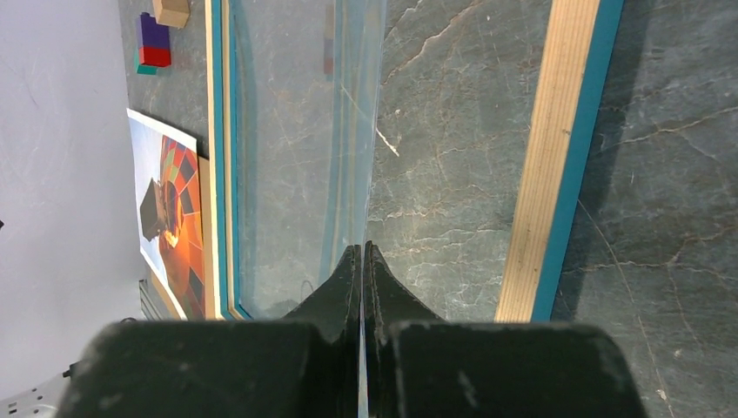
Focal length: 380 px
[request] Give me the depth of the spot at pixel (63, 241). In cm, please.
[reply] That's 78.4 cm.
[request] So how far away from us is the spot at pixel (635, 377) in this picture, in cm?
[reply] Close to 13.4 cm.
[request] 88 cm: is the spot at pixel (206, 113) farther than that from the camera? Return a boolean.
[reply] False
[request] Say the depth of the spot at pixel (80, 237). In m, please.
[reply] Roughly 0.800 m from the viewpoint.
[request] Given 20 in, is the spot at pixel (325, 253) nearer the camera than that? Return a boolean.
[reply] True
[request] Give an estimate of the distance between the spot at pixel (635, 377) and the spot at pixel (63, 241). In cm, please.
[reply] approx 98.1 cm
